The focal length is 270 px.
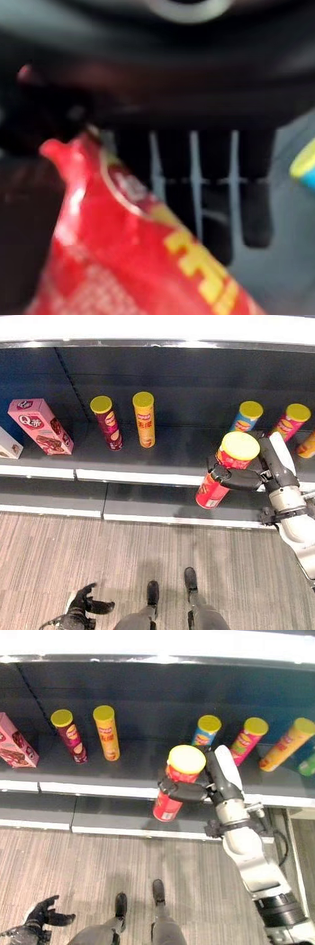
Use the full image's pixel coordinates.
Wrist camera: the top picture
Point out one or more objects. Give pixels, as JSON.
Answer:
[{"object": "red can", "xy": [144, 307]}]

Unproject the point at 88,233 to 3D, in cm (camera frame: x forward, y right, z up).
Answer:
(8.6, -2.0, -2.3)

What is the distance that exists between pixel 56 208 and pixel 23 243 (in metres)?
0.011

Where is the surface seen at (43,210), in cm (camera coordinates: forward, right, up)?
(7.2, -2.7, -1.3)

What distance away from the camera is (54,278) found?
84 millimetres

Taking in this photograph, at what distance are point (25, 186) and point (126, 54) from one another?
0.037 metres

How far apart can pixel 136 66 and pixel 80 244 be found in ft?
0.184

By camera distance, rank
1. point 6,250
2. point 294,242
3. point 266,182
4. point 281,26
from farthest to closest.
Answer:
point 294,242
point 266,182
point 6,250
point 281,26

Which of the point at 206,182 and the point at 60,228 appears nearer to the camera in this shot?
the point at 60,228

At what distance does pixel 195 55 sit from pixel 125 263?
2.38 inches

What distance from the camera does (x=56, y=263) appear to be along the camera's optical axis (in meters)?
0.084

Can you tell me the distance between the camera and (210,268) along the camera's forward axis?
3.36 inches

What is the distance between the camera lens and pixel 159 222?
0.294ft

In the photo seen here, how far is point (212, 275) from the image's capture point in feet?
0.273

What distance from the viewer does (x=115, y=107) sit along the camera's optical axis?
0.069m

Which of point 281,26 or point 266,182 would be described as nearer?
point 281,26

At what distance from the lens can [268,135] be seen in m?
0.099

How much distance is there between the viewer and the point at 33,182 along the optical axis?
6.8 centimetres
